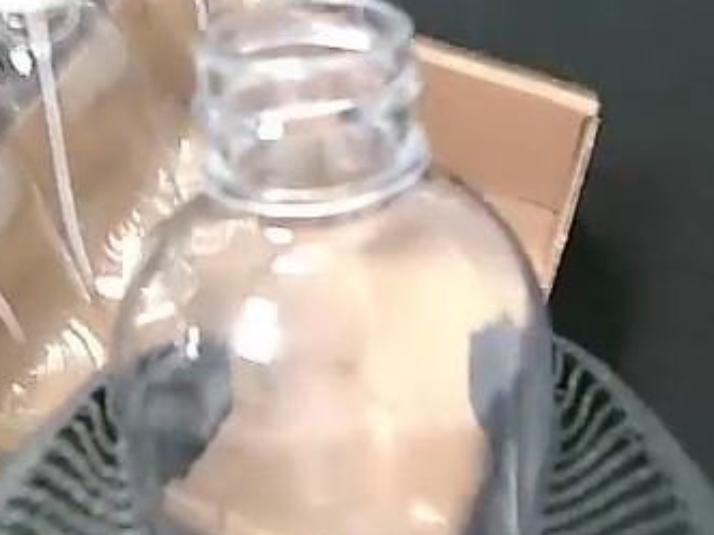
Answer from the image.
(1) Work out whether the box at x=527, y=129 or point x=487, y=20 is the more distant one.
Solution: point x=487, y=20
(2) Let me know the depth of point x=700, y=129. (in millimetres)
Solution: 311 millimetres
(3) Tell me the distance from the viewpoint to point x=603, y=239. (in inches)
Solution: 11.6 inches
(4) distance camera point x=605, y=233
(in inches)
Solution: 11.7 inches
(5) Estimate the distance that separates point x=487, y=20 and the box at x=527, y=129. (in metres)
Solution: 0.067 metres
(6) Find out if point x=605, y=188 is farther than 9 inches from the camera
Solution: yes
